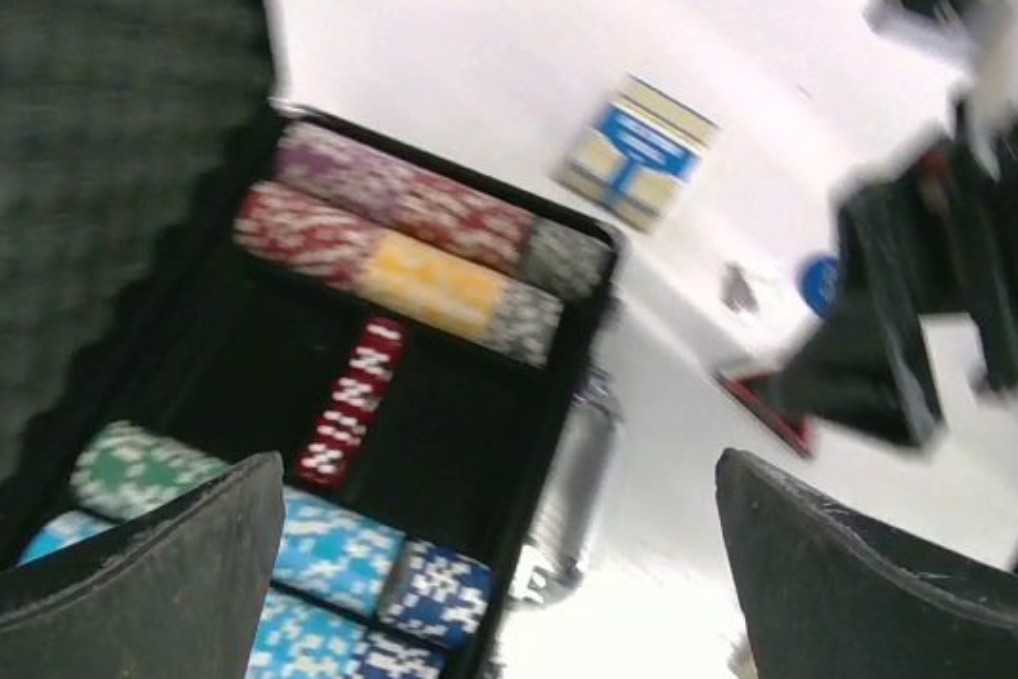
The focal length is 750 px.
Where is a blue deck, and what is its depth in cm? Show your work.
Position in the image: (639, 149)
Opposite edges: (590, 124), (683, 181)
Size in pixels = √((683 - 590)² + (181 - 124)²) = 109 px
Physical size ≈ 6.8 cm
Distance from the camera = focal length · physical size / size in pixels = 750 · 6.8 / 109 = 46.8 cm
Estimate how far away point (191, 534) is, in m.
0.105
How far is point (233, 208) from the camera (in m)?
0.378
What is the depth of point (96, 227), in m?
0.307
